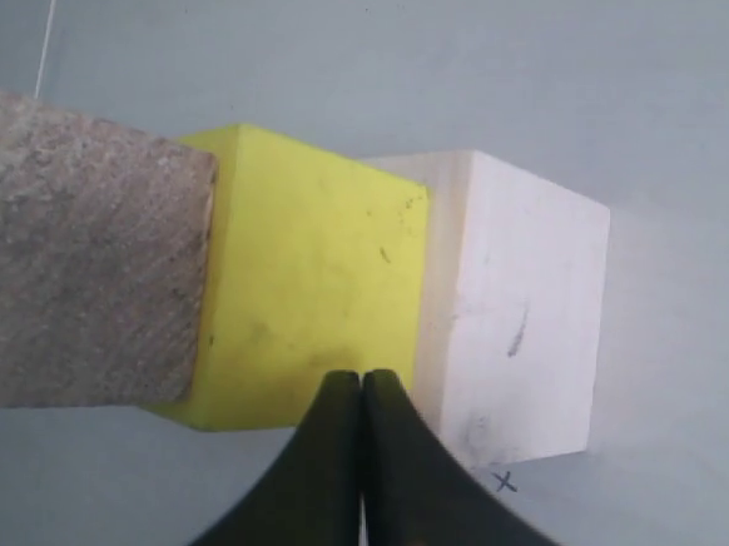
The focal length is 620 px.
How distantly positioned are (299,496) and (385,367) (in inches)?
2.91

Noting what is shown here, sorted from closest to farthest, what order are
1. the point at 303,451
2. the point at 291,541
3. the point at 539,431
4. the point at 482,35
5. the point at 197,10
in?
the point at 291,541
the point at 303,451
the point at 539,431
the point at 482,35
the point at 197,10

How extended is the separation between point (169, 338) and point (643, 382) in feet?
0.473

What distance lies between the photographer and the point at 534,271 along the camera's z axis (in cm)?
17.2

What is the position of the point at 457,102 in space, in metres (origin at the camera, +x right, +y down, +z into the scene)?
(0.038, -0.070, 0.252)

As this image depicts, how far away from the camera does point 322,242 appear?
13.2cm

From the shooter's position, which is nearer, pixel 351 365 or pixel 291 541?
pixel 291 541

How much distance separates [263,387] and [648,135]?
14.8 centimetres

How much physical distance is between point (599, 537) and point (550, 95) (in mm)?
148

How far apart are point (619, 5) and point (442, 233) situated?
4.61 inches

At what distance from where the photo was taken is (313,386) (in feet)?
0.435

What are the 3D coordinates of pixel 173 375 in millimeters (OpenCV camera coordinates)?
(-35, 19, 114)

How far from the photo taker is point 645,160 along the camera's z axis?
7.74 inches

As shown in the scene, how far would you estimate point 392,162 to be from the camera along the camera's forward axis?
0.169 meters

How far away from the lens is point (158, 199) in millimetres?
111

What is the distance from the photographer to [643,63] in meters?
0.200

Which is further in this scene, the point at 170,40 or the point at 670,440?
the point at 170,40

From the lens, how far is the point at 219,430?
0.117 meters

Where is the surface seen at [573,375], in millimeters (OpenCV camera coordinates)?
(63, 31, 191)

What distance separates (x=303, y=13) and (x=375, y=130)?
0.099m

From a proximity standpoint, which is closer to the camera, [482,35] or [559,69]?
[559,69]

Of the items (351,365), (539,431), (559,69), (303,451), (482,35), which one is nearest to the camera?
(303,451)

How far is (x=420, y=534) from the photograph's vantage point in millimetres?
68
